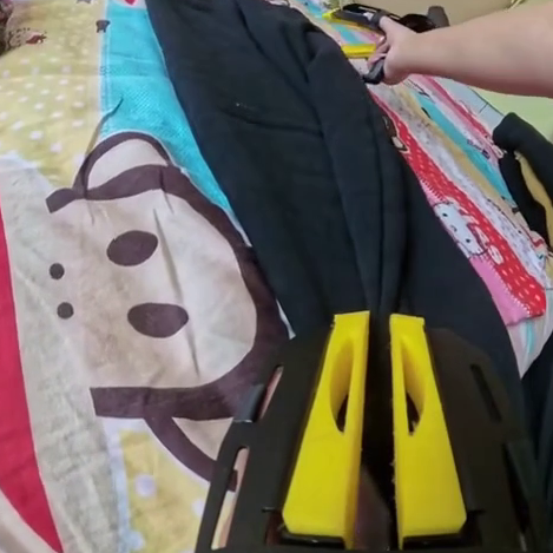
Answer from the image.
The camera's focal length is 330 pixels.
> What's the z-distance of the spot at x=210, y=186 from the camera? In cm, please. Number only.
22.0
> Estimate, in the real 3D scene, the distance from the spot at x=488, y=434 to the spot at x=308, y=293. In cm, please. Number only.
13.0
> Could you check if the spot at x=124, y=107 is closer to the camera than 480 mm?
Yep.
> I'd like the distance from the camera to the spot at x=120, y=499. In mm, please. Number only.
101
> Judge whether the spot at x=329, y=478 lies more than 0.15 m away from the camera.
Nope.
